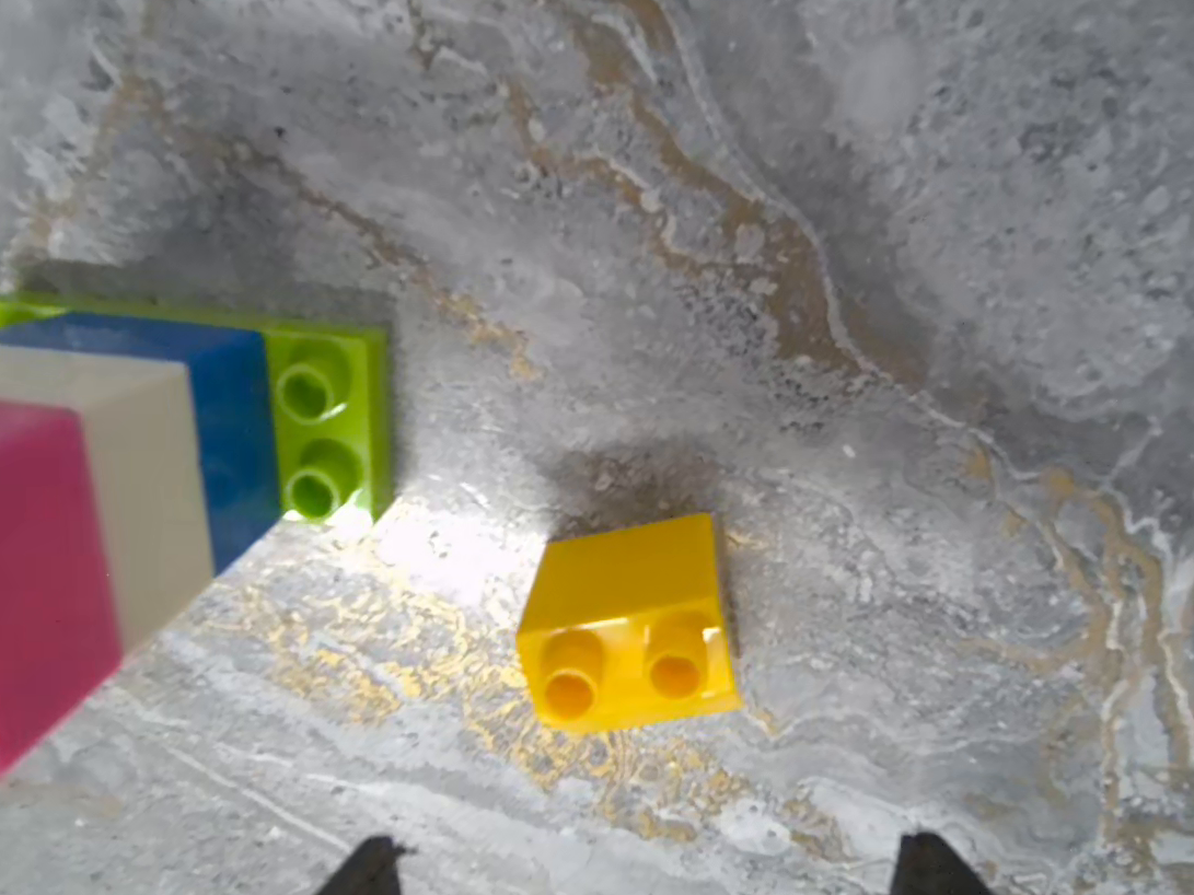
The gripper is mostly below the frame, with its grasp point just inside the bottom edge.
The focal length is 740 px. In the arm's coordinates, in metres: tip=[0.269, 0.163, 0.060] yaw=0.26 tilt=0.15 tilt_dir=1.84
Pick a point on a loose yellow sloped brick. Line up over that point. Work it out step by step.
Loose yellow sloped brick: pixel (629, 622)
Where the gripper would land: (664, 648)
Offset right in the picture ≈ -0.005 m
Offset up in the picture ≈ 0.022 m
Picture right, in the arm's axes = (cos(yaw), sin(yaw)) = (cos(0.26), sin(0.26)) = (0.966, 0.257)
Picture up, in the arm's axes = (-sin(yaw), cos(yaw)) = (-0.257, 0.966)
Move = offset right * picture right + offset up * picture up = -0.005 * (0.966, 0.257) + 0.022 * (-0.257, 0.966) = (-0.010, 0.020) m
Goal = tip + move = (0.269, 0.163) + (-0.010, 0.020) = (0.259, 0.183) m
Distance to move = sqrt((-0.010)^2 + 0.020^2) = 0.022 m
Lined up before the move (within 0.02 m)? 0.022 >= 0.02, so no
